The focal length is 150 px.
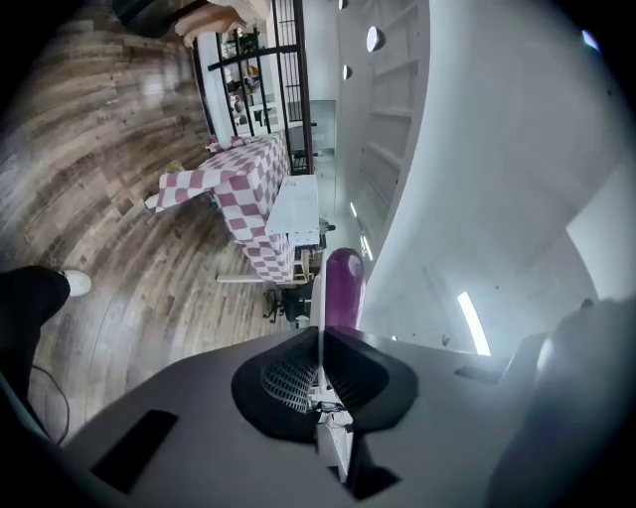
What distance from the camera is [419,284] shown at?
128.41 inches

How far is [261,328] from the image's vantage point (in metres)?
2.16

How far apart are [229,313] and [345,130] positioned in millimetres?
6237

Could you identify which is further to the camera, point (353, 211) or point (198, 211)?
point (353, 211)

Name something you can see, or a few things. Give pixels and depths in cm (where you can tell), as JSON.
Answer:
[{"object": "eggplant", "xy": [344, 289], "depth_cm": 13.4}, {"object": "plate", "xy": [320, 298]}]

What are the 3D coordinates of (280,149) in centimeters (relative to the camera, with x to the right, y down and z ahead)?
(-28.1, -77.5, 96.7)

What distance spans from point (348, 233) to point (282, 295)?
4.41 metres

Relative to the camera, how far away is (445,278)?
251.3cm

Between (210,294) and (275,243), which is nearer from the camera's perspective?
(275,243)

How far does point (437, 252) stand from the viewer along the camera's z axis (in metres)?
2.72

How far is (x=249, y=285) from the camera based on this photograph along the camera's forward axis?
1.96 metres

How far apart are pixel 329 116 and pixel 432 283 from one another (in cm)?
645.6

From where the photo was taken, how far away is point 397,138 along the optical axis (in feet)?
11.06

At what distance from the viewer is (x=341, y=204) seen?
6.55m

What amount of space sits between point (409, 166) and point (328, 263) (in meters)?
2.05

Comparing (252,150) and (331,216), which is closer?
(252,150)

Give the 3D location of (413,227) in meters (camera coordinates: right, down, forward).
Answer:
(1.607, -0.432, 2.269)

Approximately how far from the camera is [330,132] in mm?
4984
